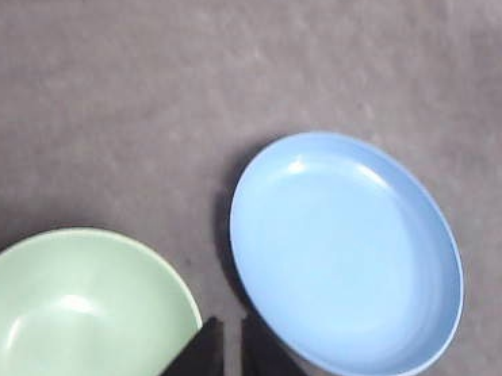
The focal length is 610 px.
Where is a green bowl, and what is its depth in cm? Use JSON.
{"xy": [77, 315], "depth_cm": 38.9}
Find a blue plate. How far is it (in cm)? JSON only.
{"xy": [348, 261], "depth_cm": 48.1}
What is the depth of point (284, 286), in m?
0.450
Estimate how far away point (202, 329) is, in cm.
11.3
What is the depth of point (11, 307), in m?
0.363
